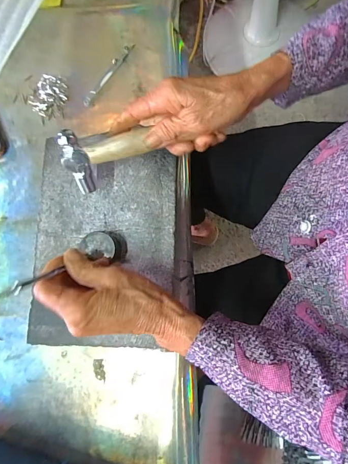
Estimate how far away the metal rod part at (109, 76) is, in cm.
41.4
